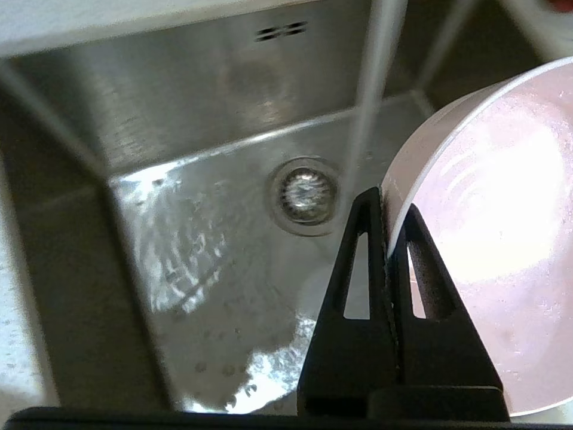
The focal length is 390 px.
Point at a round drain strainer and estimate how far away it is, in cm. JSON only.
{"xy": [303, 183], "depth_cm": 54.5}
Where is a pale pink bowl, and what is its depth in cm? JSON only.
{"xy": [558, 173], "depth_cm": 17.1}
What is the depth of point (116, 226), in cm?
46.8
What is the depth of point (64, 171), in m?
0.38
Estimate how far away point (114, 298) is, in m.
0.39
